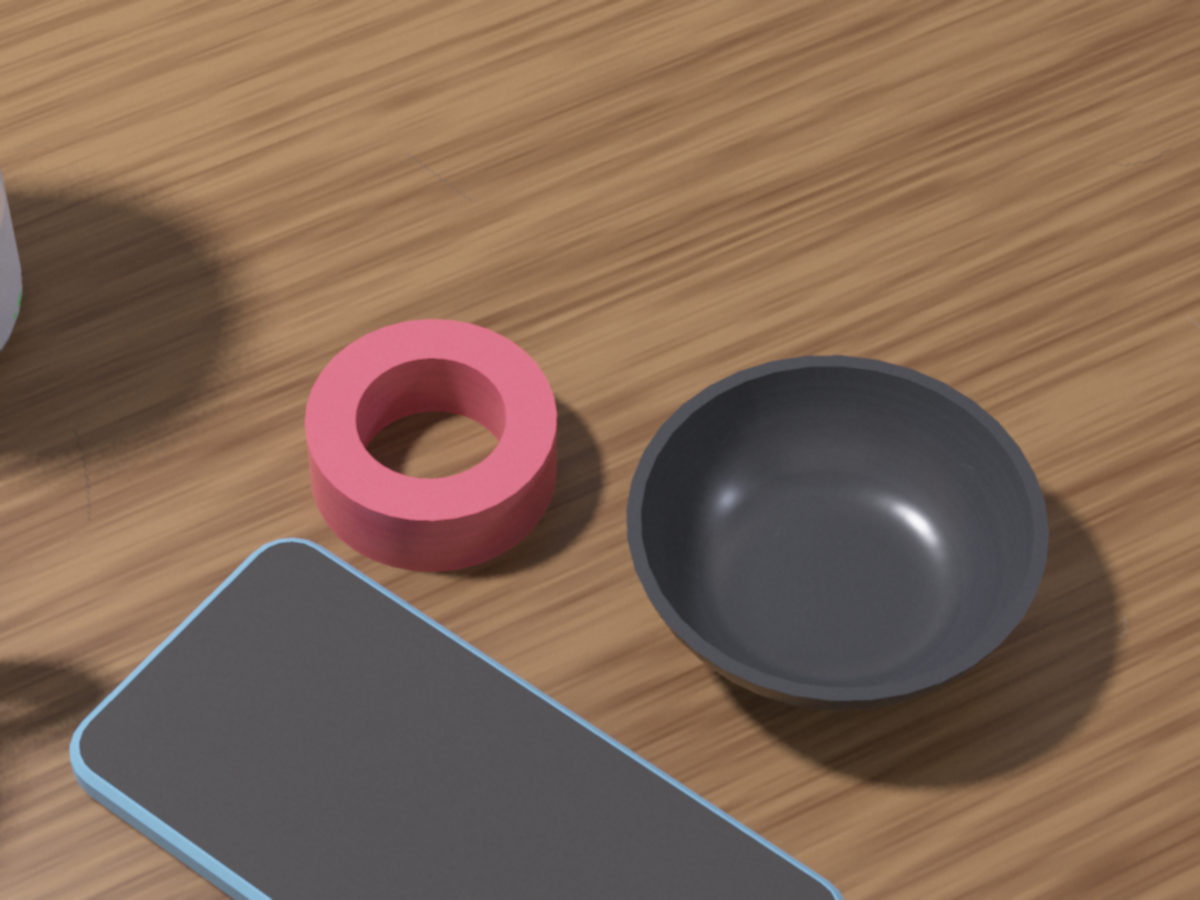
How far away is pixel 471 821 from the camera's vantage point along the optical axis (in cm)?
68.8

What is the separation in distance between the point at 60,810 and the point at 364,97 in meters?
0.200

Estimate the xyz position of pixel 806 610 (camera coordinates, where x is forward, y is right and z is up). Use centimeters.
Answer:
(72.4, 4.3, -3.4)

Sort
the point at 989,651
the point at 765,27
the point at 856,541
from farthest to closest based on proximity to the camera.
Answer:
the point at 765,27 > the point at 856,541 > the point at 989,651

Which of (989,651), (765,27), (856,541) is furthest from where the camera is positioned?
(765,27)

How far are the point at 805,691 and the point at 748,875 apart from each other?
0.038 meters

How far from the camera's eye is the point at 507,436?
2.400ft

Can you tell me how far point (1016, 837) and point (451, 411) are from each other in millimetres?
157

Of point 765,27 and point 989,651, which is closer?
point 989,651

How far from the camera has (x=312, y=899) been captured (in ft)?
2.224

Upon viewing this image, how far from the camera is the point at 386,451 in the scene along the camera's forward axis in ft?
2.469

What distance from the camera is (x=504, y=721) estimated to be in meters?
0.702

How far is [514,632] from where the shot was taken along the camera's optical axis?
72.5cm

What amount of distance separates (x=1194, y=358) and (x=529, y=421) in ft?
0.498

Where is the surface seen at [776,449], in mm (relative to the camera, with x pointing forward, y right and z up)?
(739, 38, 0)

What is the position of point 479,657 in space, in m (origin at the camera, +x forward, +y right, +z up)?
(0.711, -0.025, -0.043)

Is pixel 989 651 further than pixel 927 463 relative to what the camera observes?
No

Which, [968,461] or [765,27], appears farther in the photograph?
[765,27]

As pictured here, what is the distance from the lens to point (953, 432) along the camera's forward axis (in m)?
0.730

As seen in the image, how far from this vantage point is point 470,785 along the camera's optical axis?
693 millimetres

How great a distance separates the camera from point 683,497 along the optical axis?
0.727 meters

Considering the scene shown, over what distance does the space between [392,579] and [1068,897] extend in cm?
15.6

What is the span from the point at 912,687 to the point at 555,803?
0.075m
